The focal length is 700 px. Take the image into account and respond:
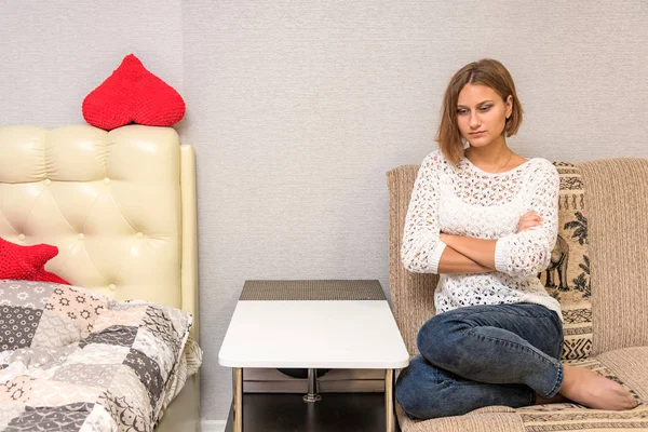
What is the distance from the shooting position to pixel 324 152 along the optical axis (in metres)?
2.27

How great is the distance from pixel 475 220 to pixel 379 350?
0.48m

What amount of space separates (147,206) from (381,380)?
0.93 meters

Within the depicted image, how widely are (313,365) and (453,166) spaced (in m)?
0.73

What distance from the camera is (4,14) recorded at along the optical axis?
2.21 meters

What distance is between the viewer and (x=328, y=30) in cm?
222

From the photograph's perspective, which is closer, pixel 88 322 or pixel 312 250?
pixel 88 322

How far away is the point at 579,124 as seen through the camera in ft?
7.47

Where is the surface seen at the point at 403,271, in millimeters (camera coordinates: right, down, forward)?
(234, 164, 2059)

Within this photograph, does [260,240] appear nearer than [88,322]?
No

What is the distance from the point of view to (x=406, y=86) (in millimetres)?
2244

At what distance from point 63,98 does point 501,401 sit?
1.62 metres

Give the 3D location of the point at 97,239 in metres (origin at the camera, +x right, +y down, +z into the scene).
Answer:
(-0.70, 0.07, 2.16)

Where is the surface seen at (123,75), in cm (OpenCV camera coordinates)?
(-62, -44, 217)

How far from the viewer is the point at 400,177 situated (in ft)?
6.88

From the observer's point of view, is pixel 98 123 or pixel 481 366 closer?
pixel 481 366

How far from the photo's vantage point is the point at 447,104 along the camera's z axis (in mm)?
1911

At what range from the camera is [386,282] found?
234 centimetres

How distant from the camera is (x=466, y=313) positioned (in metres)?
1.73

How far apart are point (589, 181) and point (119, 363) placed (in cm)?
142

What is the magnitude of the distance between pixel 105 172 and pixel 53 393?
0.87m
